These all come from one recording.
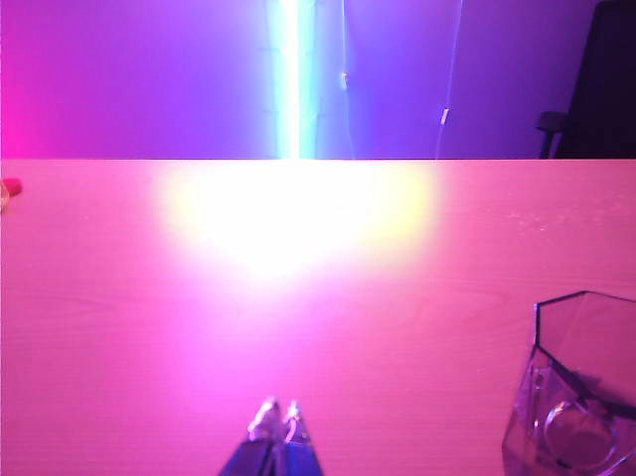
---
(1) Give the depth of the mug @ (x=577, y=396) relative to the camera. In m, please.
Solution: around 0.170m
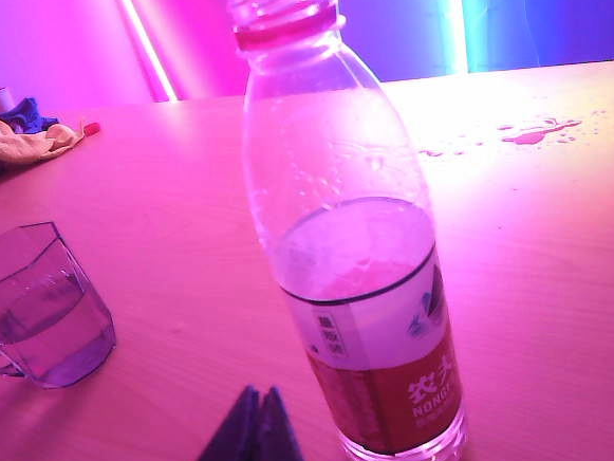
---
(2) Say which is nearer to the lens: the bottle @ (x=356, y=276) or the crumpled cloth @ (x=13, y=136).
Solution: the bottle
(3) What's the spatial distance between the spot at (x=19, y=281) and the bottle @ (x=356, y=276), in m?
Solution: around 0.248m
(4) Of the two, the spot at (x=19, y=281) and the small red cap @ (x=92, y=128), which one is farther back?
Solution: the small red cap @ (x=92, y=128)
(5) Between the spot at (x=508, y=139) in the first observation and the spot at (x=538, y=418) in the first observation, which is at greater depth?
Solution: the spot at (x=508, y=139) in the first observation
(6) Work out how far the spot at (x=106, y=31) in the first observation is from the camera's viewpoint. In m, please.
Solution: around 1.628m
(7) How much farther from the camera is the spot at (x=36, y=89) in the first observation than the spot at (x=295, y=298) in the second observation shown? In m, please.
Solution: 1.541m
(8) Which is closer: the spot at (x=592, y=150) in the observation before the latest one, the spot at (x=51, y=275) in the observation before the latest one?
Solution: the spot at (x=51, y=275) in the observation before the latest one
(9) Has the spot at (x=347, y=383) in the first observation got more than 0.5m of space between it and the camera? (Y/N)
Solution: N
